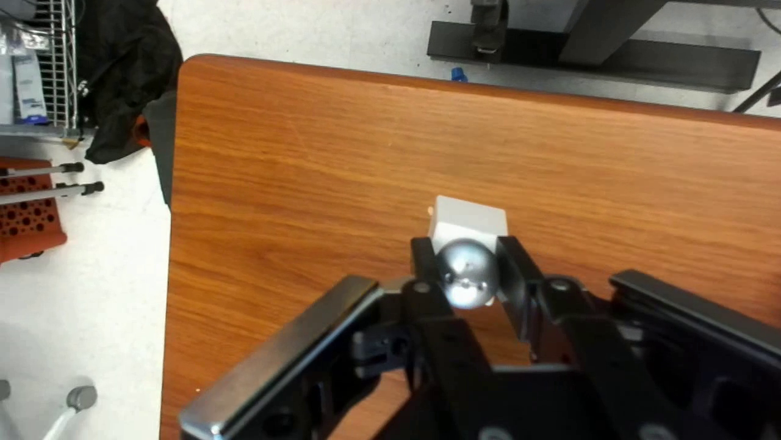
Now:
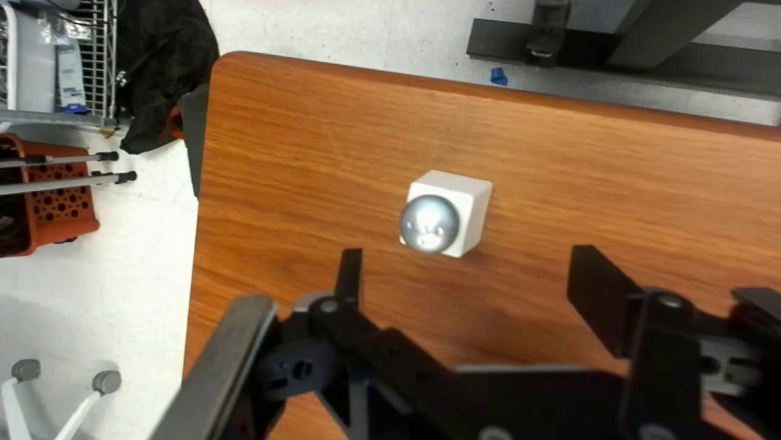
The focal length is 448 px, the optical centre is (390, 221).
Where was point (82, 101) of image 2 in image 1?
[42, 112]
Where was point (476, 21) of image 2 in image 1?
[434, 23]
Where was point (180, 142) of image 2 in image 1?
[148, 150]
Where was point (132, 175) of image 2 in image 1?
[98, 185]
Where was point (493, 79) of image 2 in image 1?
[454, 79]
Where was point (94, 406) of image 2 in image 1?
[70, 423]
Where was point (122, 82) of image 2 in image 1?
[84, 91]
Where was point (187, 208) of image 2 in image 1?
[158, 217]
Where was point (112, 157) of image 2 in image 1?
[77, 169]
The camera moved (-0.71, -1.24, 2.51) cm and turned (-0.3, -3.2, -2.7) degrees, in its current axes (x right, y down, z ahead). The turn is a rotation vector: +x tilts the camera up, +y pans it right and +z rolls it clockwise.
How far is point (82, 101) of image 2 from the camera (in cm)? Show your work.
Same point in image 1: (42, 112)
Lens distortion: small
Corrected for the turn = (42, 112) rotated by (0.3, 3.2, 2.7) degrees = (85, 99)
Disparity in x = 85 - 82 = 3 px, too small to triangulate
Estimated depth ≈ 106.8 cm
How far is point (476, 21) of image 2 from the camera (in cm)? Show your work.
Same point in image 1: (434, 23)
Lens distortion: small
Corrected for the turn = (434, 23) rotated by (0.3, 3.2, 2.7) degrees = (469, 22)
Disparity in x = 469 - 476 = -7 px, too small to triangulate
Estimated depth ≈ 90.6 cm
